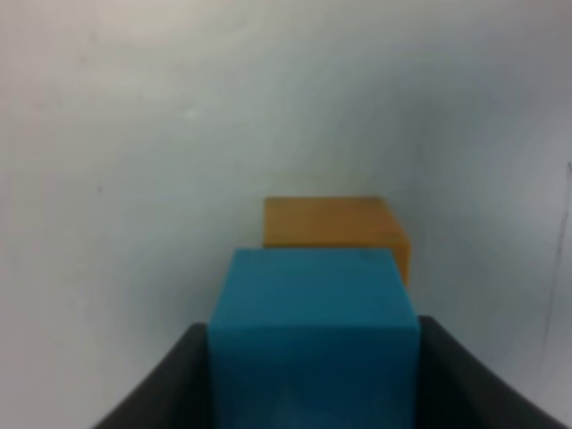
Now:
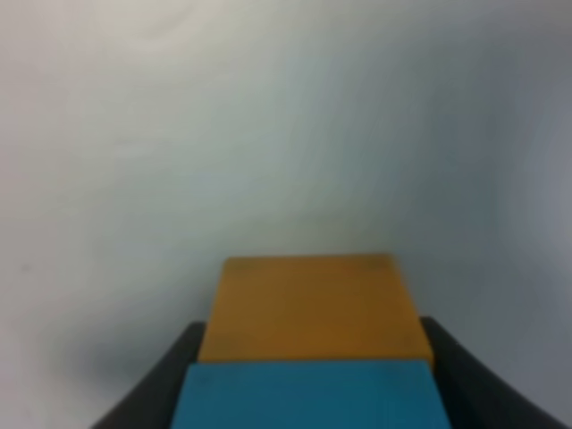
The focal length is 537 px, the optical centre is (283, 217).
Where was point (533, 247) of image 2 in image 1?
[435, 210]
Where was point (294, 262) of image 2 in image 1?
[275, 201]
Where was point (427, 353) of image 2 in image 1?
on the gripper
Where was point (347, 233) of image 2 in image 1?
[313, 185]
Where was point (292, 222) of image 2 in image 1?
[277, 172]
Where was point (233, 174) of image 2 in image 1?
[242, 133]
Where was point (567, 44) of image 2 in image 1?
[468, 75]
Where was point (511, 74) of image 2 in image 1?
[431, 90]
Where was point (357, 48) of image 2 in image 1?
[335, 59]
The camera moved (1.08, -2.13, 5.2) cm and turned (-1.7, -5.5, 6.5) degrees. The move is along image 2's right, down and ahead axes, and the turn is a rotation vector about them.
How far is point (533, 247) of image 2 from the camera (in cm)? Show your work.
In image 1: (435, 210)
Lens distortion: small
Corrected for the turn = (435, 210) rotated by (1.7, 5.5, -6.5) degrees = (490, 173)
Shift in y = 173 − 247 = -74 px
Pixels from centre = 173 − 217 = -44 px
Depth = (focal length × move down − pixels from centre × move ahead) ÷ shift = (537 × (-2.13) − (-44) × 5.2) ÷ (-74) = (-1143.81 − (-228.8)) ÷ (-74) = -915.01 ÷ (-74) = 12.4 cm
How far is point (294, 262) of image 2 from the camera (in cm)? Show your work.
In image 1: (275, 201)
Lens distortion: small
Corrected for the turn = (275, 201) rotated by (1.7, 5.5, -6.5) degrees = (324, 183)
Shift in y = 183 − 262 = -79 px
Pixels from centre = 183 − 217 = -34 px
Depth = (focal length × move down − pixels from centre × move ahead) ÷ shift = (537 × (-2.13) − (-34) × 5.2) ÷ (-79) = (-1143.81 − (-176.8)) ÷ (-79) = -967.01 ÷ (-79) = 12.2 cm
